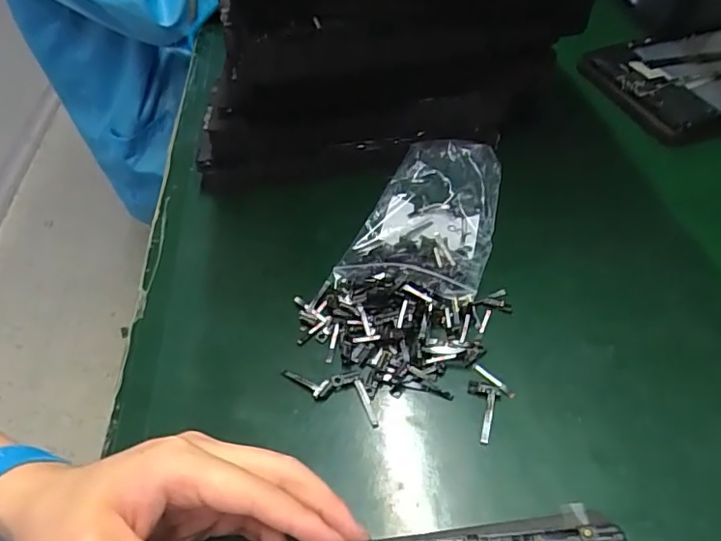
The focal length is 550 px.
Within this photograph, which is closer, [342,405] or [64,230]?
[342,405]

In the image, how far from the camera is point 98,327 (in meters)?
1.36

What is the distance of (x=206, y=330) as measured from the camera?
0.36 meters

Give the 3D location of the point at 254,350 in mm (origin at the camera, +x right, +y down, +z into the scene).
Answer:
(-68, 51, 351)

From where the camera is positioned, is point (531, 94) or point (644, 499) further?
point (531, 94)

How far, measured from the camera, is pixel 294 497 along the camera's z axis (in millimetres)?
249

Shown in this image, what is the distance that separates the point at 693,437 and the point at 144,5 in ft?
2.37

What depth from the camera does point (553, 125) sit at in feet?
1.78

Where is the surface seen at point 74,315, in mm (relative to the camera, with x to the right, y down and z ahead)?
(-719, 113, 1382)

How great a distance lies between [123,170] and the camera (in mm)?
951

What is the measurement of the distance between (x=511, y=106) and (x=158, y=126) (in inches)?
24.96

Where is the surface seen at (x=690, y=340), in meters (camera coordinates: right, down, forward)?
(0.196, 0.042, 0.325)

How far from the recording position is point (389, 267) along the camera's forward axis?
0.35 m

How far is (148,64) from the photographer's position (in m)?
0.83

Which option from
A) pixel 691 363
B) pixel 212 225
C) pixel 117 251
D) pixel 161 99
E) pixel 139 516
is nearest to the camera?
pixel 139 516

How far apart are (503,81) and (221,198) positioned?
250 millimetres

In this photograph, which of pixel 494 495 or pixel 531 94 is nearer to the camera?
pixel 494 495

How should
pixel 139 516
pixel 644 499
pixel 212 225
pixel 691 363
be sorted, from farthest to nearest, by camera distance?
1. pixel 212 225
2. pixel 691 363
3. pixel 644 499
4. pixel 139 516

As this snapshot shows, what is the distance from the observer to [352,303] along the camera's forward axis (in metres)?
0.35

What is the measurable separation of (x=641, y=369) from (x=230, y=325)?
0.839 ft

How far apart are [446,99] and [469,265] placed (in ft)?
0.47

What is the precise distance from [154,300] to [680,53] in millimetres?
549

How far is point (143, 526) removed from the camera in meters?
0.23
